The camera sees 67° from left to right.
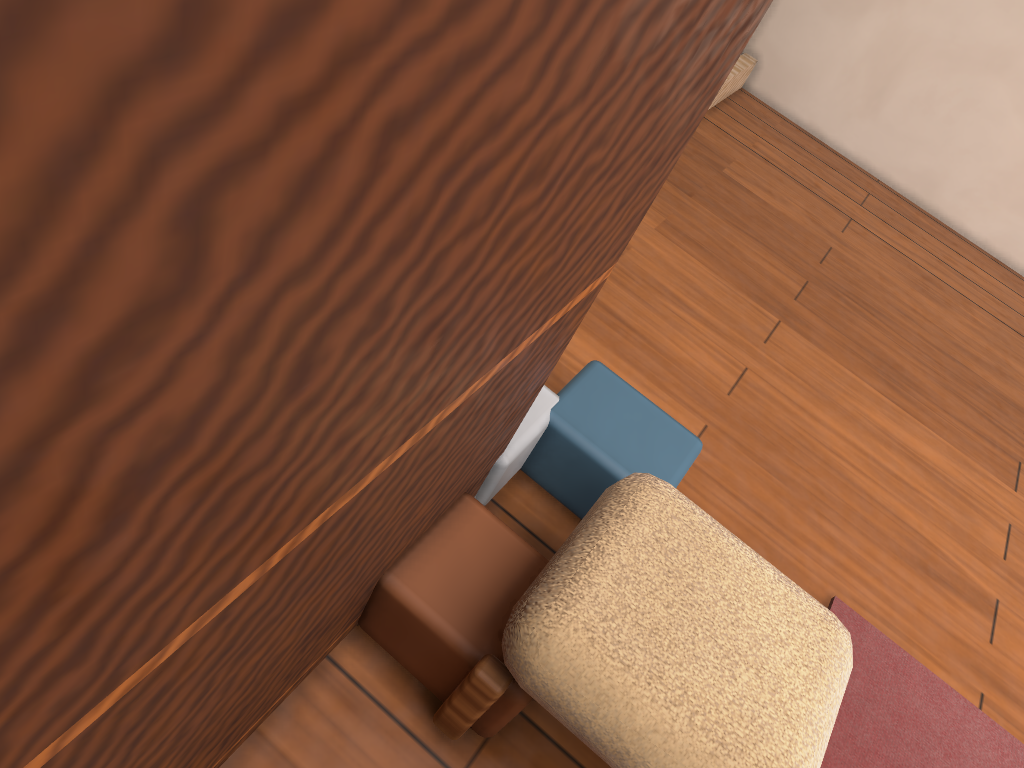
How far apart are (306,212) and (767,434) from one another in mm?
1697

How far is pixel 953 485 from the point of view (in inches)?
77.70

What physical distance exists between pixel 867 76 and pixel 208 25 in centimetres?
322.4

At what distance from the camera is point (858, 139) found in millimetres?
3027

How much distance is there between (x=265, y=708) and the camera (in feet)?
3.358

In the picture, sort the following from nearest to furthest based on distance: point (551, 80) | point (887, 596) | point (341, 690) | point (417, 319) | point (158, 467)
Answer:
point (158, 467)
point (551, 80)
point (417, 319)
point (341, 690)
point (887, 596)

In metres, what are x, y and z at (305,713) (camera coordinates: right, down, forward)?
(-0.297, 0.474, 1.109)

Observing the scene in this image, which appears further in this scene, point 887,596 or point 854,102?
point 854,102

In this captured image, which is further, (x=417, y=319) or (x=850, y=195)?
(x=850, y=195)

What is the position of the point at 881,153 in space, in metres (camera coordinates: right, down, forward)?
(1.441, -0.899, 3.007)

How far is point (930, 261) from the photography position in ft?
9.030

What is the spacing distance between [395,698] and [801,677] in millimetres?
583

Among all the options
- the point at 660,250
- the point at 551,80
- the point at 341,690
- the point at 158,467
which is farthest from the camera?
the point at 660,250

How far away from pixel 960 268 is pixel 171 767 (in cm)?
293.7

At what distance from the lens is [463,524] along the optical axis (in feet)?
3.888

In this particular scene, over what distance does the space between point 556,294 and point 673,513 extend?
44.3 cm

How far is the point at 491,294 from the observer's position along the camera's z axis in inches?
24.06

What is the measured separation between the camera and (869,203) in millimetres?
2885

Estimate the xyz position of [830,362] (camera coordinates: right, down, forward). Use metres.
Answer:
(0.881, -0.059, 2.132)

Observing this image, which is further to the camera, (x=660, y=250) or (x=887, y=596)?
(x=660, y=250)

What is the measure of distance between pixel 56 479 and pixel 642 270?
191.5cm

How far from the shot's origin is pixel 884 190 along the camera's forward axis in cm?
301.0

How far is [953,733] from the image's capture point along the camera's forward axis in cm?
146.3
